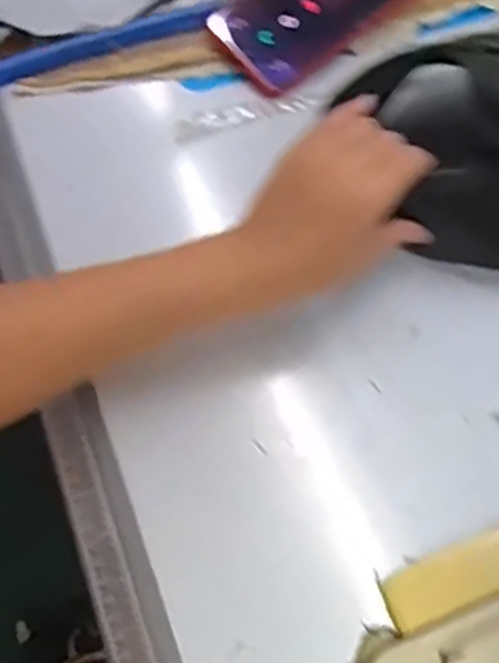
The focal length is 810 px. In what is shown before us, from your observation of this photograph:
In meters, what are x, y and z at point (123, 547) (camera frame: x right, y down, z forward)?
(-0.067, 0.116, 0.445)

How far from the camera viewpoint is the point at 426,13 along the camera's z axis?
624 mm

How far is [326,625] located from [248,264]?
0.640 ft

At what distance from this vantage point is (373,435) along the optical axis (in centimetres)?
48.2

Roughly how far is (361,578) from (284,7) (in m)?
0.41

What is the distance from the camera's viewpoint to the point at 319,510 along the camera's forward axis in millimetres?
460

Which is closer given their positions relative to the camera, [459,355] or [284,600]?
[284,600]

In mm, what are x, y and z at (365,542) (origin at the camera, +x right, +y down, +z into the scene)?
(64, 116, 454)

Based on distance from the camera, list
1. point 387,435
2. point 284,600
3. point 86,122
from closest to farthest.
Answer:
point 284,600
point 387,435
point 86,122

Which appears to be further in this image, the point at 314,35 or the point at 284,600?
the point at 314,35

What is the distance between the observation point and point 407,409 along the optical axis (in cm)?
49.0

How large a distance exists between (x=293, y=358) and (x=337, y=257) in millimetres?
70

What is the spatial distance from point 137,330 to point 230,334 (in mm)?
56

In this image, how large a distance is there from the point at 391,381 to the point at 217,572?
0.502 ft

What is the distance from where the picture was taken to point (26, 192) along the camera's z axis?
55.9 centimetres

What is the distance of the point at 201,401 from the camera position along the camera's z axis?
1.534ft

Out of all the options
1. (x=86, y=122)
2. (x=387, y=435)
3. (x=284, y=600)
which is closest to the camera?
(x=284, y=600)

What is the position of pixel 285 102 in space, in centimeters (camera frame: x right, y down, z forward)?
(2.7, -16.9, 59.4)

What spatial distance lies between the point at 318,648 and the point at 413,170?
0.857 ft

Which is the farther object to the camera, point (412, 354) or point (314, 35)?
point (314, 35)

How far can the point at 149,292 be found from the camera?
43.8 centimetres

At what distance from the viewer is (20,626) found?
1141 millimetres

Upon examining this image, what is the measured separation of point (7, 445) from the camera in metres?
1.20
